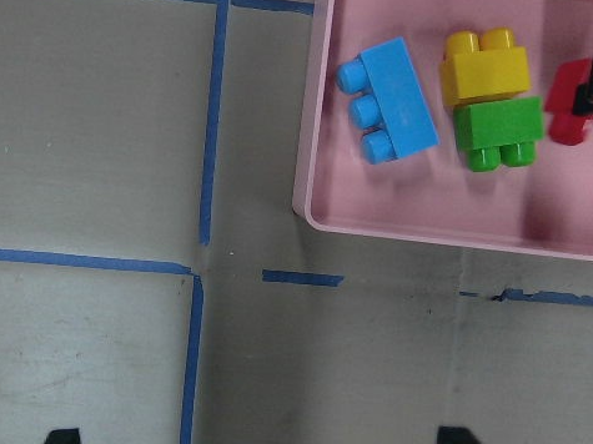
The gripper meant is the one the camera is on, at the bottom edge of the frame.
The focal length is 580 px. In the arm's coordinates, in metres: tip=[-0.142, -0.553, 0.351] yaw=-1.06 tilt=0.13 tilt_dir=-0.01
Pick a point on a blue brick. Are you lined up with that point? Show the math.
Blue brick: at (392, 105)
Spot straight below the gripper: (207, 293)
Offset right in the image ≈ 0.157 m
Offset up in the image ≈ 0.159 m
Image right, in the arm's axes = (cos(yaw), sin(yaw)) = (cos(-1.06), sin(-1.06)) = (0.489, -0.872)
Image up, in the arm's axes = (-sin(yaw), cos(yaw)) = (0.872, 0.489)
Move = offset right × image right + offset up × image up = 0.157 × (0.489, -0.872) + 0.159 × (0.872, 0.489) = (0.215, -0.059) m
Goal = tip + move = (-0.142, -0.553) + (0.215, -0.059) = (0.073, -0.612) m
Distance to move = √(0.215² + (-0.059)²) = 0.223 m
Lined up (within 0.02 m)? 0.223 ≥ 0.02, so no
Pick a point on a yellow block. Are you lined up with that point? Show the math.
Yellow block: at (483, 69)
Spot straight below the gripper: (207, 293)
Offset right in the image ≈ 0.234 m
Offset up in the image ≈ 0.188 m
Image right, in the arm's axes = (cos(yaw), sin(yaw)) = (cos(-1.06), sin(-1.06)) = (0.489, -0.872)
Image up, in the arm's axes = (-sin(yaw), cos(yaw)) = (0.872, 0.489)
Move = offset right × image right + offset up × image up = 0.234 × (0.489, -0.872) + 0.188 × (0.872, 0.489) = (0.278, -0.112) m
Goal = tip + move = (-0.142, -0.553) + (0.278, -0.112) = (0.136, -0.665) m
Distance to move = √(0.278² + (-0.112)²) = 0.300 m
Lined up (within 0.02 m)? 0.300 ≥ 0.02, so no
